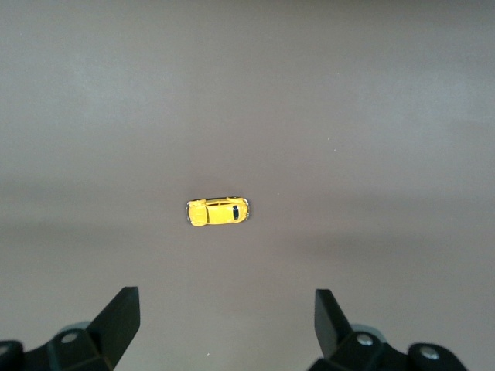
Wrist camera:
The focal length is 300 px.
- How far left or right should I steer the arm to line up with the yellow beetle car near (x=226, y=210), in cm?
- Left 2.6 cm
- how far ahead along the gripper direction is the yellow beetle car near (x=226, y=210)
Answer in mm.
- 353 mm
